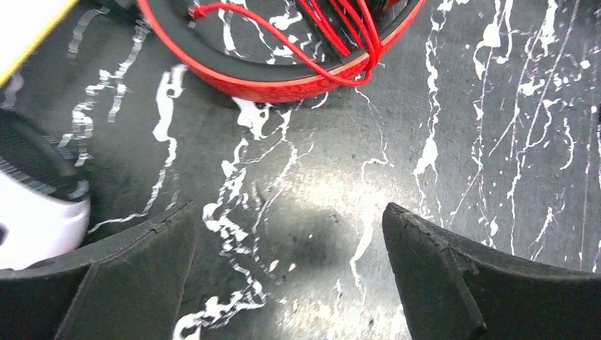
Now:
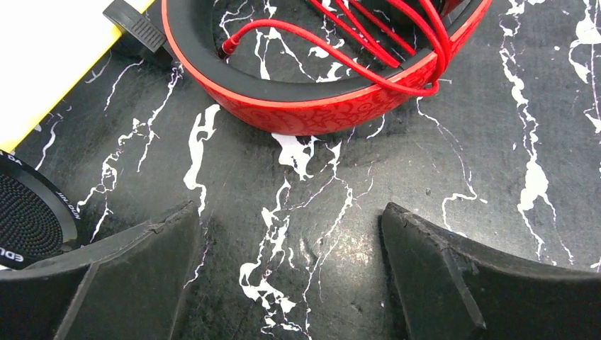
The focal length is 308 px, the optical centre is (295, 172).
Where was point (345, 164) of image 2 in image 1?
[292, 129]
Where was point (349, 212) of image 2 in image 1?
[293, 168]
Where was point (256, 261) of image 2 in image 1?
[217, 202]
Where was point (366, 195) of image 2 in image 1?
[307, 155]
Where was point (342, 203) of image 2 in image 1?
[287, 161]
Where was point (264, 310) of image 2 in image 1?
[222, 239]
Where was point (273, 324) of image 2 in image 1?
[229, 249]
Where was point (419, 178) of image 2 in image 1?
[348, 145]
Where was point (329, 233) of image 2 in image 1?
[275, 183]
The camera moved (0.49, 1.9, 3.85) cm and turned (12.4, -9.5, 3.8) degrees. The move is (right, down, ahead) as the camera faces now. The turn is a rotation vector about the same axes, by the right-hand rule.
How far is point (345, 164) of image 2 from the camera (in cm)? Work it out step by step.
In image 1: (292, 129)
Lens distortion: small
Without the rotation = (292, 129) rotated by (-12.4, 9.5, -3.8) degrees = (343, 195)
Parallax in y = 195 - 164 = 31 px
Pixels from centre = 195 - 172 = 23 px
Depth = (focal length * move down - pixels from centre * move ahead) / parallax = (308 * 1.9 - 23 * 3.85) / 31 = (585.2 - 88.55) / 31 = 496.65 / 31 = 16.0 cm
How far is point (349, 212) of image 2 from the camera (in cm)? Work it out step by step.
In image 1: (293, 168)
Lens distortion: small
Without the rotation = (293, 168) rotated by (-12.4, 9.5, -3.8) degrees = (347, 234)
Parallax in y = 234 - 212 = 22 px
Pixels from centre = 234 - 172 = 62 px
Depth = (focal length * move down - pixels from centre * move ahead) / parallax = (308 * 1.9 - 62 * 3.85) / 22 = (585.2 - 238.7) / 22 = 346.5 / 22 = 15.8 cm
